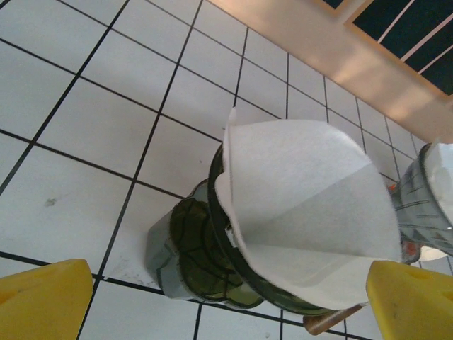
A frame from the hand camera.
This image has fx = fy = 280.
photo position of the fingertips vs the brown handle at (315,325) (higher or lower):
higher
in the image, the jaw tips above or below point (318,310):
above
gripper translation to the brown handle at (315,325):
right: 87 millimetres, then down: 187 millimetres, then forward: 111 millimetres
